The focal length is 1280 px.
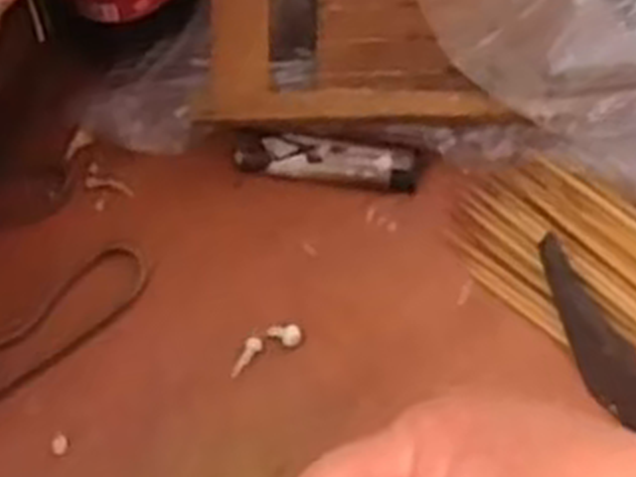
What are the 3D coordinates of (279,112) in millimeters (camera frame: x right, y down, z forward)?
(-16, -52, 528)

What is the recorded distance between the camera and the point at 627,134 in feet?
1.69

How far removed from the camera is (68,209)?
1.778 ft

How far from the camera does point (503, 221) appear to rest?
1.755ft

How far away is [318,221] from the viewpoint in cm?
54.4

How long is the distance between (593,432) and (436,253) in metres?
0.26

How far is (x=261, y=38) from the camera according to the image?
1.729ft

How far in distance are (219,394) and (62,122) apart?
5.55 inches

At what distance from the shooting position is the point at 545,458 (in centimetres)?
27.6

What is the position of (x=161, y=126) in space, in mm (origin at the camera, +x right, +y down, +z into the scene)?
(-67, -48, 549)

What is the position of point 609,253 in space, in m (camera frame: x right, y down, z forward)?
(0.117, 0.006, 0.521)

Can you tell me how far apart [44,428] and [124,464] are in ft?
0.12

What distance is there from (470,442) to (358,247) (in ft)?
0.85

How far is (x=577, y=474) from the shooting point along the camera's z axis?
0.27m

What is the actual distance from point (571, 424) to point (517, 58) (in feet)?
0.90

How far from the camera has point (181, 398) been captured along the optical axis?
50.9cm

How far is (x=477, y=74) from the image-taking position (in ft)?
1.73

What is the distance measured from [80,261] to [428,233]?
0.478ft
